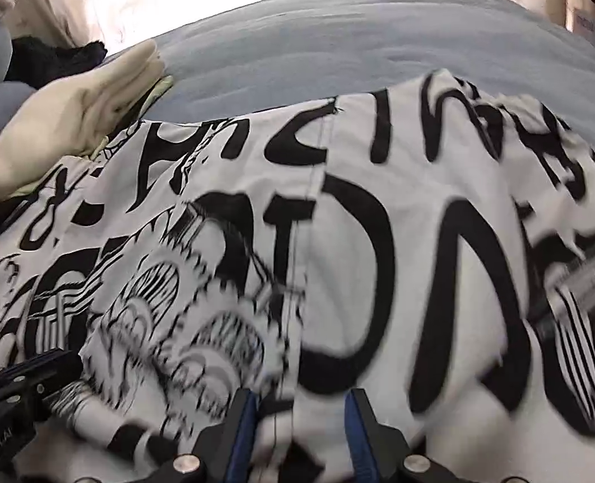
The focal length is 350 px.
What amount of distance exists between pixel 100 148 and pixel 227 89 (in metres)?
0.16

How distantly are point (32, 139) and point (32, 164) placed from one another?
43 millimetres

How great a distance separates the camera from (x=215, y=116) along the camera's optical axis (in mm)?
326

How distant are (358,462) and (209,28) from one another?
3.236 ft

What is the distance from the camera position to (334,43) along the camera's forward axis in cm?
43.6

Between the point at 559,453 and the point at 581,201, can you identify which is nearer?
the point at 559,453

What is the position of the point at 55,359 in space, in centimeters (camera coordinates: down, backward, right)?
(5.3, -13.5, -12.4)

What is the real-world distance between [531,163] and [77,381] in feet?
0.99

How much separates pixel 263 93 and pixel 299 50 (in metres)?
0.16

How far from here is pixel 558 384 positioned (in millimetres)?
105

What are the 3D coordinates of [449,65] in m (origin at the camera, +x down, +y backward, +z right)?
(-0.222, -0.350, 0.177)

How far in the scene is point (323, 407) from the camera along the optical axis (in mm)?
104

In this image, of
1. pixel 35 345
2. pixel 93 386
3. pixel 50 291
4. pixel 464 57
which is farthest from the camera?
pixel 464 57

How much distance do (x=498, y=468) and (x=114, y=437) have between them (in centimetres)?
15.3

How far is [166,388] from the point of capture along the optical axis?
0.419 feet

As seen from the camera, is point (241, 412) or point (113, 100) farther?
point (113, 100)

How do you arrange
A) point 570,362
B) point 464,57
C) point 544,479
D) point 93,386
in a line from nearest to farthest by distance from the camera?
point 544,479, point 570,362, point 93,386, point 464,57

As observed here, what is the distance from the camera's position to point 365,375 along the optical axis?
0.11 m

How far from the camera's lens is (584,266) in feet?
0.46

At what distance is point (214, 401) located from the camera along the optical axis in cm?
12.0

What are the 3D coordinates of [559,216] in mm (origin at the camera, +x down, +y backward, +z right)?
(-24, -164, 157)

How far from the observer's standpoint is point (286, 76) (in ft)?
1.21

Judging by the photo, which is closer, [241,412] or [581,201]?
[241,412]
